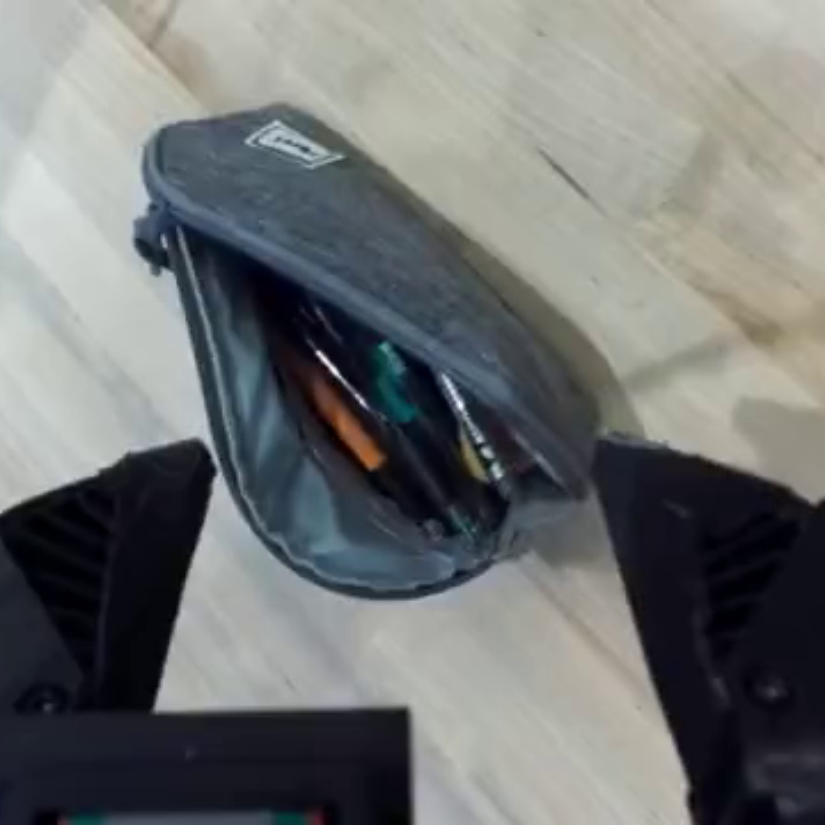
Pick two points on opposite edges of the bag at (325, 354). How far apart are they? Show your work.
Actual span ≈ 21.1 cm
Edges: (146, 151), (503, 555)
Span in the image = √((503 − 146)² + (555 − 151)²) = 539 px
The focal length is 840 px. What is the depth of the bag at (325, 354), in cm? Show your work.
Depth = focal length × actual span / span in the image = 840 × 21.1 / 539 = 32.9 cm
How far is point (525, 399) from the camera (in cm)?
27.5
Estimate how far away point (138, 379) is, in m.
0.451
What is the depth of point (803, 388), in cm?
31.1
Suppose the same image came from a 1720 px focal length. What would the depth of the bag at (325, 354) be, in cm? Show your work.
Depth = focal length × actual span / span in the image = 1720 × 21.1 / 539 = 67.3 cm
